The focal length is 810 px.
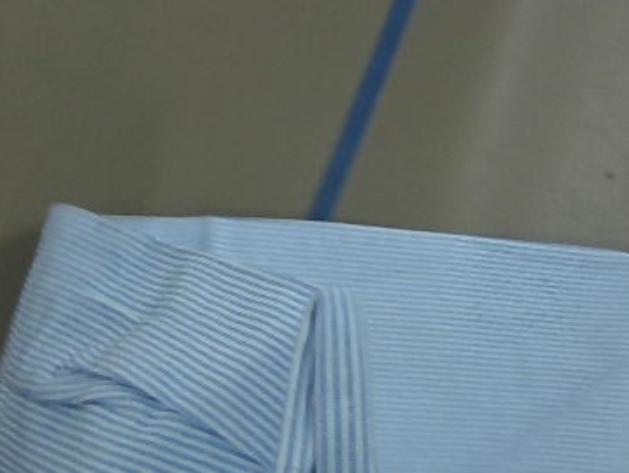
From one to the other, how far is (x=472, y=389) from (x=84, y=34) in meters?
0.219

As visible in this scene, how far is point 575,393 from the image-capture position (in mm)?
354

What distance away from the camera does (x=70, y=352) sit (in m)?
0.256

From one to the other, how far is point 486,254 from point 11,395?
20.3cm

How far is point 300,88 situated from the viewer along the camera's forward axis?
1.173 feet

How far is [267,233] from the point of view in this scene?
33.4cm

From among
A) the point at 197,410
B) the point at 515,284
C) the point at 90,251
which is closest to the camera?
the point at 197,410

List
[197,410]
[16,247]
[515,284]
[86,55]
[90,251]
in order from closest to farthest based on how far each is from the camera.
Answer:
[197,410] → [90,251] → [16,247] → [86,55] → [515,284]

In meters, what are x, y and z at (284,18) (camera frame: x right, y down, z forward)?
(-0.013, -0.097, 0.363)

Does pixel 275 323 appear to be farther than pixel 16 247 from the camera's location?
No

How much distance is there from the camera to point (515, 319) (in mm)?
355

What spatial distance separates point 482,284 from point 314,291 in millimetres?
136

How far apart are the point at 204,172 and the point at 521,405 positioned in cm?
16.6

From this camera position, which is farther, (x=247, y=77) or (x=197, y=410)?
(x=247, y=77)

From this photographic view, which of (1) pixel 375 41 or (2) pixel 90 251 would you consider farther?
(1) pixel 375 41

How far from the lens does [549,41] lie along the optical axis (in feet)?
1.295

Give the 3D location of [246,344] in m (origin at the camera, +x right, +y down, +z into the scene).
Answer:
(-0.020, 0.031, 0.235)

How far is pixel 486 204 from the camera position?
36.7 centimetres

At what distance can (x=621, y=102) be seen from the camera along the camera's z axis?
1.303ft

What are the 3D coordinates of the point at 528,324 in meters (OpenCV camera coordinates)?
(0.093, 0.039, 0.356)

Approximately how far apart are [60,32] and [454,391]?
22.1 cm

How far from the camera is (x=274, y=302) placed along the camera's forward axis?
24.1 centimetres

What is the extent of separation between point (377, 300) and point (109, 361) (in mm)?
133
